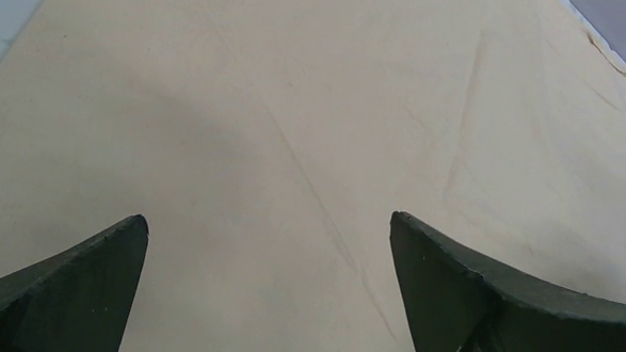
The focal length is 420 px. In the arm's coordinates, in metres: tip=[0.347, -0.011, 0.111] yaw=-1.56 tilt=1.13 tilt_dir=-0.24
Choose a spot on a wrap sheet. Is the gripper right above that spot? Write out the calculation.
Wrap sheet: at (265, 73)
Where the gripper would land: (192, 228)
Error right in the image: about 0.042 m
Error up in the image: about 0.102 m
Image right, in the arm's axes = (cos(yaw), sin(yaw)) = (cos(-1.56), sin(-1.56)) = (0.011, -1.000)
Image up, in the arm's axes = (-sin(yaw), cos(yaw)) = (1.000, 0.011)
Move = error right * image right + error up * image up = 0.042 * (0.011, -1.000) + 0.102 * (1.000, 0.011) = (0.102, -0.041) m
Goal = tip + move = (0.347, -0.011) + (0.102, -0.041) = (0.449, -0.052) m
Length of the move = sqrt(0.102^2 + (-0.041)^2) = 0.110 m
Lined up (within 0.02 m)? 0.110 >= 0.02, so no
